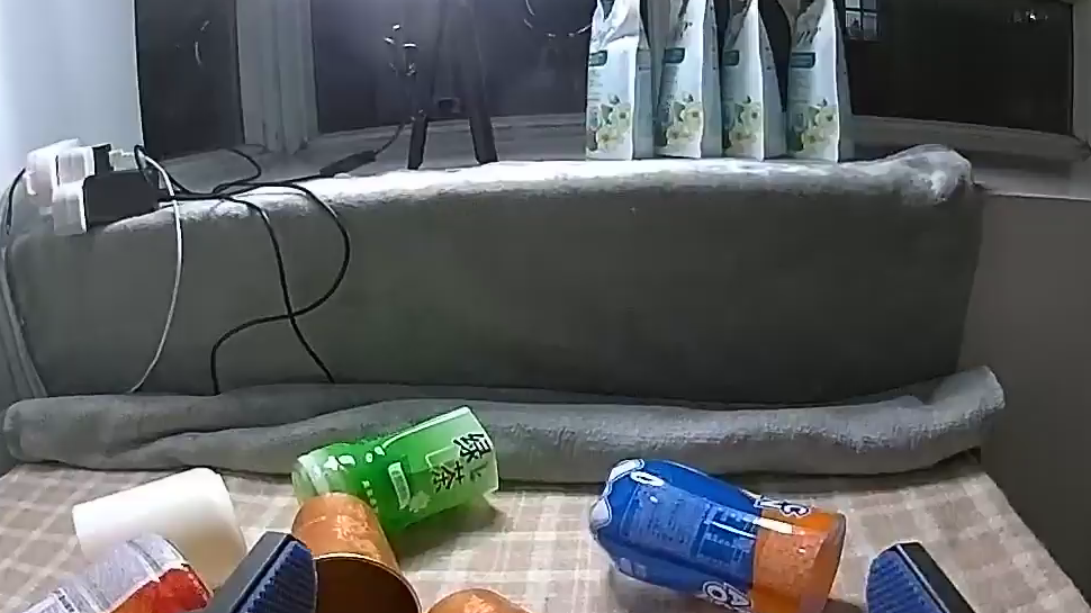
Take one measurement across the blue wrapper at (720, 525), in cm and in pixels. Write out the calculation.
Physical size ~ 5.8 cm
Edges: (695, 596), (735, 486)
Size in pixels = sqrt((735 - 695)**2 + (596 - 486)**2) = 117 px
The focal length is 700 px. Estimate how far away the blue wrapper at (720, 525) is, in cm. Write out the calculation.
Depth = focal length * physical size / size in pixels = 700 * 5.8 / 117 = 34.7 cm
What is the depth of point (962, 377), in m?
0.454
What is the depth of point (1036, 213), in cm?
44.0
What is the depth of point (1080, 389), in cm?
48.7
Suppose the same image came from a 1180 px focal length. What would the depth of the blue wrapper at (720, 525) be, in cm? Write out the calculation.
Depth = focal length * physical size / size in pixels = 1180 * 5.8 / 117 = 58.5 cm
